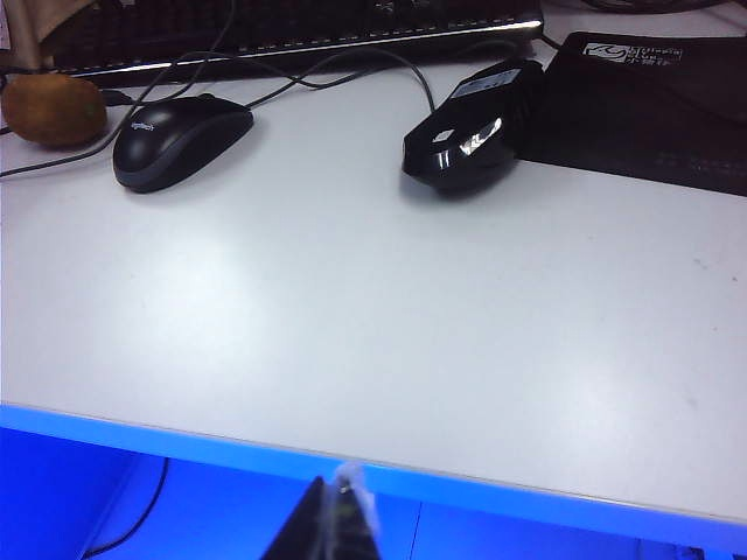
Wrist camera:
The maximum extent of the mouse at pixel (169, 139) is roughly 96 millimeters.
